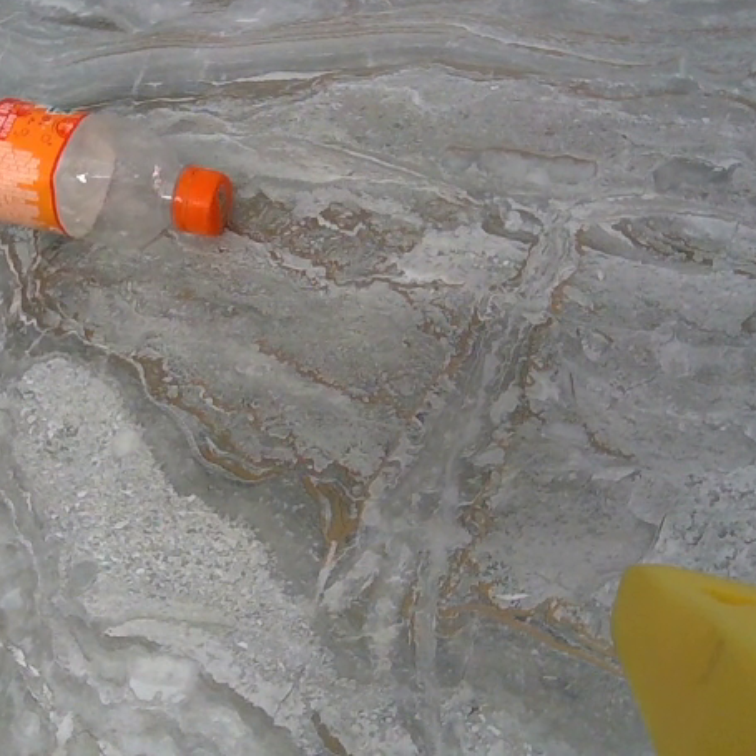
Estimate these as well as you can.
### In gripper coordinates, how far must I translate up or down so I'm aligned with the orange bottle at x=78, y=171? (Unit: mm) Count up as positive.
24

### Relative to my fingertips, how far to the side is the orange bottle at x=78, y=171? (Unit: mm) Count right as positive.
-93

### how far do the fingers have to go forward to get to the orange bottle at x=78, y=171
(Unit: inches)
8.9

